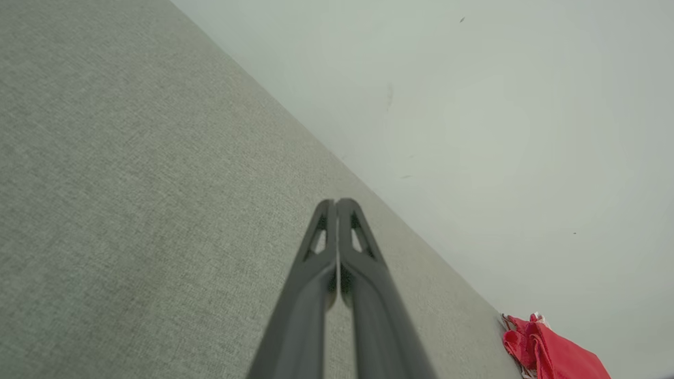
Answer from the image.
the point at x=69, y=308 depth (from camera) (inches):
5.3
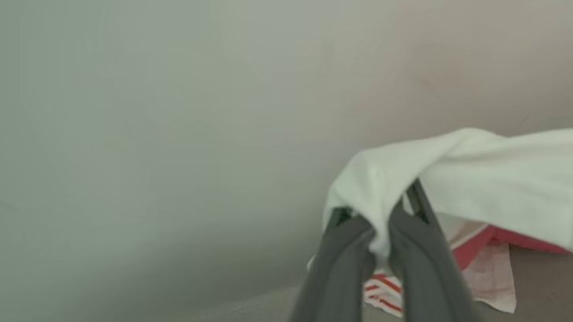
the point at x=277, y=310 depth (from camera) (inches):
14.6
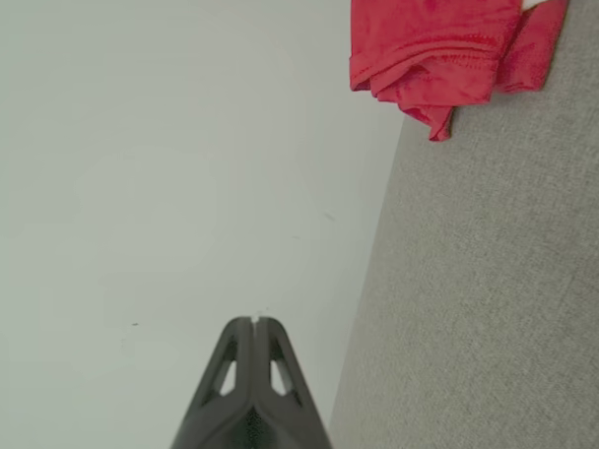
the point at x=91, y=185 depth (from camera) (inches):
15.1
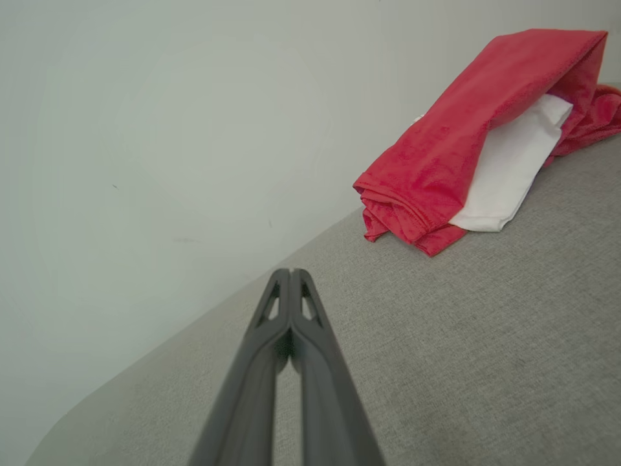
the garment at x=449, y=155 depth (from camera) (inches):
9.2
